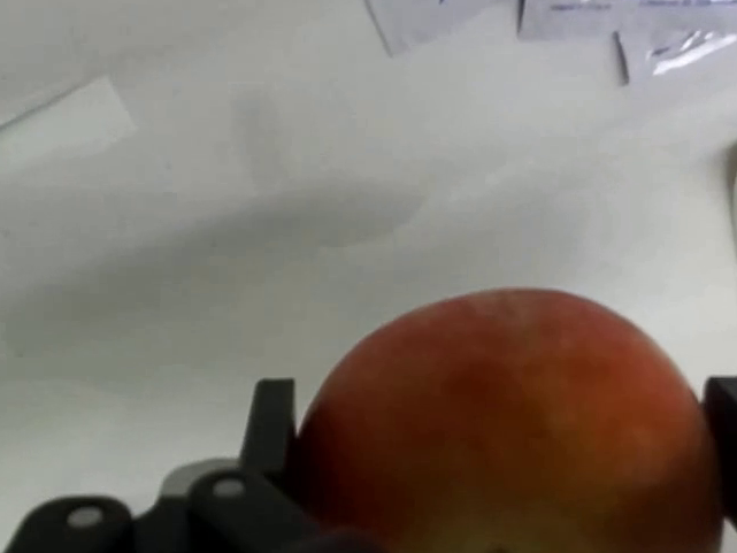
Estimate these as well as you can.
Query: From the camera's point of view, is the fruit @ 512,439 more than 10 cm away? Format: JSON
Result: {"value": true}
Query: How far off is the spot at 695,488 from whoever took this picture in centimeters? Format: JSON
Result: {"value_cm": 14.2}
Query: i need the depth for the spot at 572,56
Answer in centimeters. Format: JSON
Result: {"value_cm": 20.1}
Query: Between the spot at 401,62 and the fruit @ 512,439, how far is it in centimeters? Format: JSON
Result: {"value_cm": 9.3}
